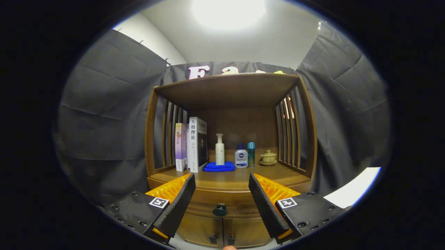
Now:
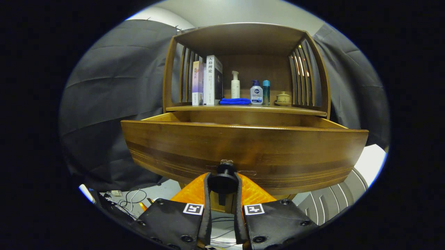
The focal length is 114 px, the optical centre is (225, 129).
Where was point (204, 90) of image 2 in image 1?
[188, 157]
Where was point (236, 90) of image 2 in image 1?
[221, 155]
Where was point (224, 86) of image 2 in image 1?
[209, 148]
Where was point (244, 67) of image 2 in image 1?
[229, 123]
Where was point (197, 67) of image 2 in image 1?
[179, 131]
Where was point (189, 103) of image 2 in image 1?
[173, 167]
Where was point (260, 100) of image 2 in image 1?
[245, 163]
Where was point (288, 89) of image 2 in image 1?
[273, 144]
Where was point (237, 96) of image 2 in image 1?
[222, 161]
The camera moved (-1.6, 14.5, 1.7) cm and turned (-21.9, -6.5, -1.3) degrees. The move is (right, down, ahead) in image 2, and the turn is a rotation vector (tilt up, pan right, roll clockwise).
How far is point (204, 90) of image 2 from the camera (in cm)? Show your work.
In image 1: (188, 157)
Lens distortion: too large to triangulate
Depth ≈ 48.9 cm
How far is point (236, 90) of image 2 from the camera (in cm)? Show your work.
In image 1: (221, 155)
Lens distortion: too large to triangulate
Depth ≈ 52.6 cm
